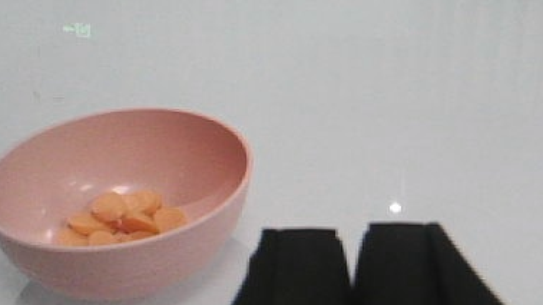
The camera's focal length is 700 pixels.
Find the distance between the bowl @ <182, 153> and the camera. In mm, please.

approx. 422 mm

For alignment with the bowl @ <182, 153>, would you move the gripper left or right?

left

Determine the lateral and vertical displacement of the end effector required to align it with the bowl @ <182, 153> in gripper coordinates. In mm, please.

left: 96 mm / down: 115 mm

